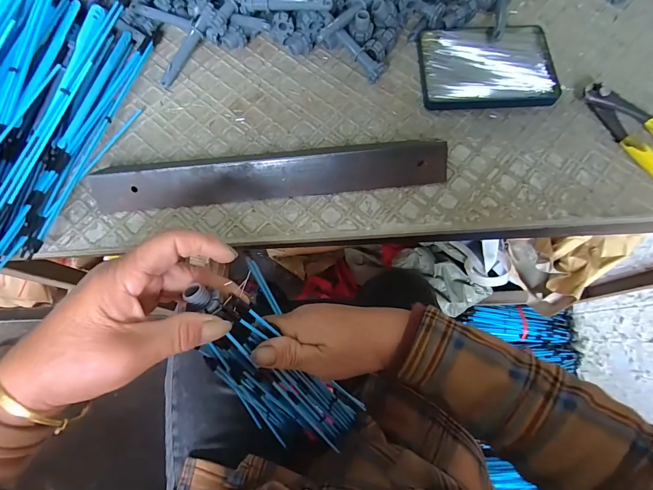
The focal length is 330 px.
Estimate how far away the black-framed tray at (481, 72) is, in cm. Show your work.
Opposite edges: (419, 70), (554, 64)
Actual size: about 13.7 cm
Size in pixels = sqrt((554 - 419)^2 + (70 - 64)^2) = 135 px
Depth = focal length * actual size / size in pixels = 330 * 13.7 / 135 = 33.5 cm
